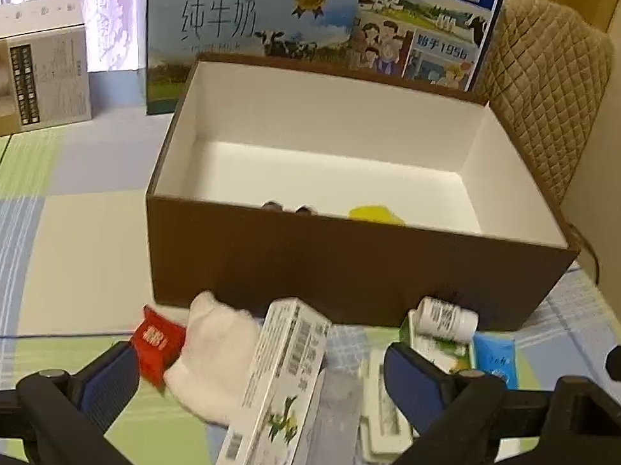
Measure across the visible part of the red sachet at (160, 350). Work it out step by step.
True size ≈ 3.7 cm
Endpoints: (131, 337), (177, 358)
Size in pixels = √((177 − 131)² + (358 − 337)²) = 51 px
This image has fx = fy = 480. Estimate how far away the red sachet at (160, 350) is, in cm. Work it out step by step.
Distance from the camera = focal length × true size / size in pixels = 480 × 3.7 / 51 = 34.8 cm
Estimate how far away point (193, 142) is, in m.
0.538
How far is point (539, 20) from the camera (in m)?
0.681
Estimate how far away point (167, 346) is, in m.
0.337
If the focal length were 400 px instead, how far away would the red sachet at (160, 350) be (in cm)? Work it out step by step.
Distance from the camera = focal length × true size / size in pixels = 400 × 3.7 / 51 = 29.0 cm
